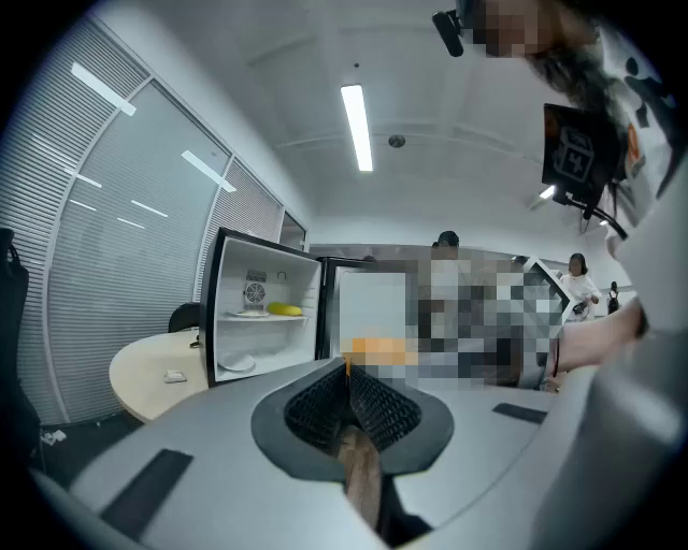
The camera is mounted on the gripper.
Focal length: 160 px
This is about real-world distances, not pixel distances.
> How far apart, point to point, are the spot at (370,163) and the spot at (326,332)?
approx. 2.22m
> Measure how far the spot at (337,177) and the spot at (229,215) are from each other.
approx. 2.31m
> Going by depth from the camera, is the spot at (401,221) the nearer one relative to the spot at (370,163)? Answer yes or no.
no
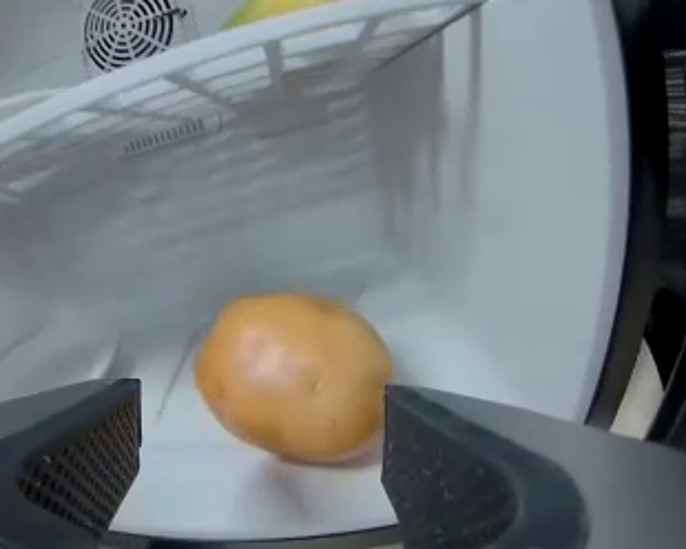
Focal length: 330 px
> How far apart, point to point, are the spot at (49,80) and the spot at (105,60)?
approx. 0.06m
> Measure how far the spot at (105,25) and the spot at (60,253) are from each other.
approx. 0.22m
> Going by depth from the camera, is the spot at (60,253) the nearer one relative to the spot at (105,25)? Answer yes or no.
no
